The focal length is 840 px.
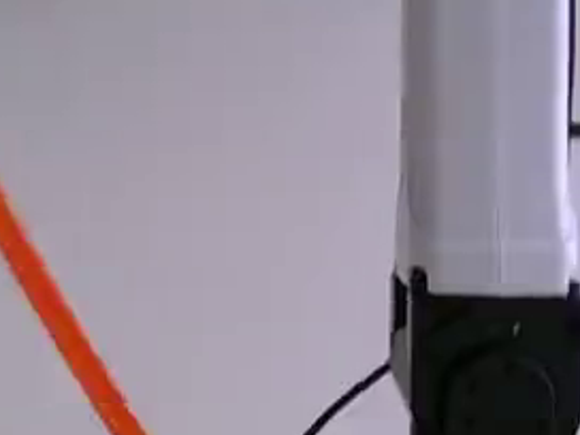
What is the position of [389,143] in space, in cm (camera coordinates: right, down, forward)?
(9.3, -7.0, 81.3)

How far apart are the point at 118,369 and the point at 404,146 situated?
605 millimetres

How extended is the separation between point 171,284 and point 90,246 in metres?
0.089

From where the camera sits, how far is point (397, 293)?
32.2 centimetres

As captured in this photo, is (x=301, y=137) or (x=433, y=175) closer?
(x=433, y=175)

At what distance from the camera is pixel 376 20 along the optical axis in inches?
31.43

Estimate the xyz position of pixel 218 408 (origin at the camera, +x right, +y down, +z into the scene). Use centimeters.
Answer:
(-7.3, 19.3, 84.6)

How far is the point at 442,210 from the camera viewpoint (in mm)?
286

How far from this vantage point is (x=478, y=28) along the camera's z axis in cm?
28.2

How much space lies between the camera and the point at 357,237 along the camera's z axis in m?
0.824

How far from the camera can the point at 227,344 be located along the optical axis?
2.744 ft

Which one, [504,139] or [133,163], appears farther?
[133,163]

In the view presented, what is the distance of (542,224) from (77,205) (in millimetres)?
603

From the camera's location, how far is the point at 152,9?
0.792m

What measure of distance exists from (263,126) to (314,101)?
54mm

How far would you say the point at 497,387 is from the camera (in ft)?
0.921

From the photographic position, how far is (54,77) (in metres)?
0.797

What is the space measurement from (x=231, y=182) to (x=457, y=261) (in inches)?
21.36

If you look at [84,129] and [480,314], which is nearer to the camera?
[480,314]

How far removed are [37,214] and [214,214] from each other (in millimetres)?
176

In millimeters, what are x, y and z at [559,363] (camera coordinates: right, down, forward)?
(87, 48, 285)
